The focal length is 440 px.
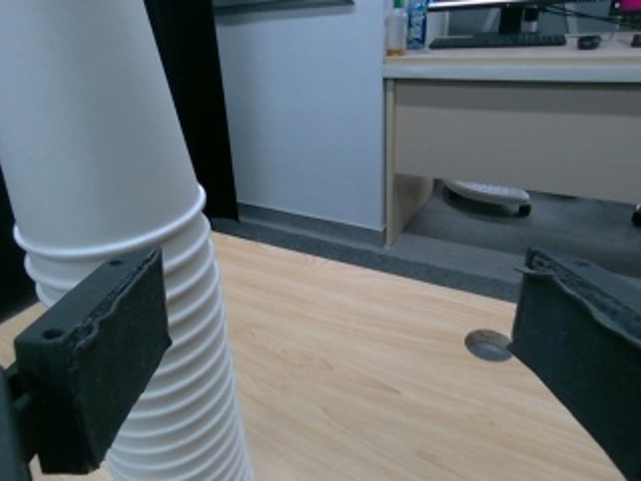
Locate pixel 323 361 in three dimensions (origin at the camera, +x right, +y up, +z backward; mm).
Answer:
(3, -128, -459)

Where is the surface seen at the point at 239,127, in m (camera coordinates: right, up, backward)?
(-0.372, 0.517, -1.975)

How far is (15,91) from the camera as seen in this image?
0.512 ft

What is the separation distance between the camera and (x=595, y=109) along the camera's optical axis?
1.277 metres

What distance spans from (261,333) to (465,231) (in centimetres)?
158.4

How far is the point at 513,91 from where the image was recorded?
1.359 metres

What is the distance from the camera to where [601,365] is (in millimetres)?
74

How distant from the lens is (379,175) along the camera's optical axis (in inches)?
67.66

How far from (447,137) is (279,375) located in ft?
4.238

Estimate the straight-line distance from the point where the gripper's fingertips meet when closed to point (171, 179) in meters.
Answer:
0.116

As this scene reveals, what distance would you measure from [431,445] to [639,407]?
336mm

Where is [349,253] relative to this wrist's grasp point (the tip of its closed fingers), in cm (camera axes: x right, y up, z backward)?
(11.5, -4.8, -172.0)

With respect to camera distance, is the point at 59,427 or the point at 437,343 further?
the point at 437,343

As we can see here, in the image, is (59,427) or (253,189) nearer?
(59,427)

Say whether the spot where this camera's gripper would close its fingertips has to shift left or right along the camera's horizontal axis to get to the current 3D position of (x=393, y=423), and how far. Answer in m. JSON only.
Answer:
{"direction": "right", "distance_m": 0.060}

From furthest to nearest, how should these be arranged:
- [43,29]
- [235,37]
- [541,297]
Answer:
[235,37]
[43,29]
[541,297]

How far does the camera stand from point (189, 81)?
1557mm

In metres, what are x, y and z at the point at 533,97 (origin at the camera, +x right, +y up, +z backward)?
(0.644, 0.433, -1.339)

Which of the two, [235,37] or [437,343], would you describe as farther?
[235,37]

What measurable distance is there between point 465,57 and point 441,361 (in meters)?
1.290

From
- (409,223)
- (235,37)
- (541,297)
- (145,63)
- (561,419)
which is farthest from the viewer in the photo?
(409,223)

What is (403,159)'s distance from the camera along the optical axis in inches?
65.41

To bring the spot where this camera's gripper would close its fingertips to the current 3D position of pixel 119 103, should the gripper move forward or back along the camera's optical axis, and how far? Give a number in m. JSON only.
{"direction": "forward", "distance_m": 0.058}

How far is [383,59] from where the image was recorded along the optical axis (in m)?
1.500

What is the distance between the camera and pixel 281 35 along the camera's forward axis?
165.7 centimetres

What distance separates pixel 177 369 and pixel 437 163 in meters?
1.507

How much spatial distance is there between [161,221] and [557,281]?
0.163 metres
